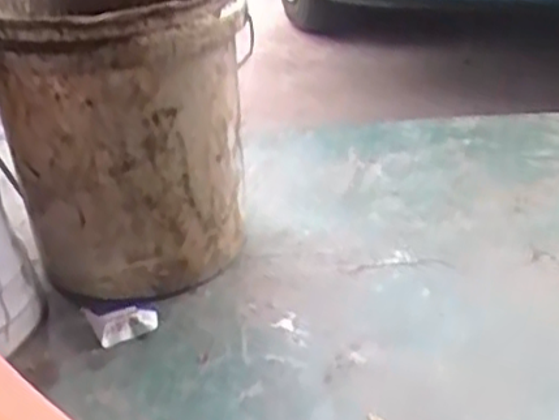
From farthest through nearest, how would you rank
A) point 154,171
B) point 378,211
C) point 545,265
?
1. point 378,211
2. point 545,265
3. point 154,171

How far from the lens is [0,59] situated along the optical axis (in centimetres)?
76.9

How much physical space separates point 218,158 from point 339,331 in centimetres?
21.8

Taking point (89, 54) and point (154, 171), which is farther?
point (154, 171)

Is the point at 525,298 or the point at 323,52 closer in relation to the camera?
the point at 525,298

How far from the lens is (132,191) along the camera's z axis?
823mm

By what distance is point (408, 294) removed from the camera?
0.868 meters

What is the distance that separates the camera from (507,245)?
3.060ft

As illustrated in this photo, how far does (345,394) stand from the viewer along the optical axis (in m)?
0.745

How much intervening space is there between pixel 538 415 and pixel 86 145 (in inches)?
18.44

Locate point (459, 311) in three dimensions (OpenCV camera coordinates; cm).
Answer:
(17.8, 10.0, 83.1)

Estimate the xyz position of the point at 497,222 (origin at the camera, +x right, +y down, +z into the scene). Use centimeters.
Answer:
(25.7, 1.4, 99.3)

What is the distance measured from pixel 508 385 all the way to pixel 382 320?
0.150m

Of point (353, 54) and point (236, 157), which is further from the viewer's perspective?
point (353, 54)

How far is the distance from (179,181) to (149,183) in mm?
30

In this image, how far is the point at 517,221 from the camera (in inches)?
39.74

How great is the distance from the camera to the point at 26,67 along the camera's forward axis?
745 millimetres

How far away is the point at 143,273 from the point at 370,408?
286mm

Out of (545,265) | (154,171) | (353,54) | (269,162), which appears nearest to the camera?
(154,171)

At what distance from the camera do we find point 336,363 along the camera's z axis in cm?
78.7

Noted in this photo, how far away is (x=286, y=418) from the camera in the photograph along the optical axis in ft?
2.479

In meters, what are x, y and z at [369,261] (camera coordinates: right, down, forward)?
(0.101, 0.058, 0.940)

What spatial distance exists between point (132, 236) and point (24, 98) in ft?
0.570
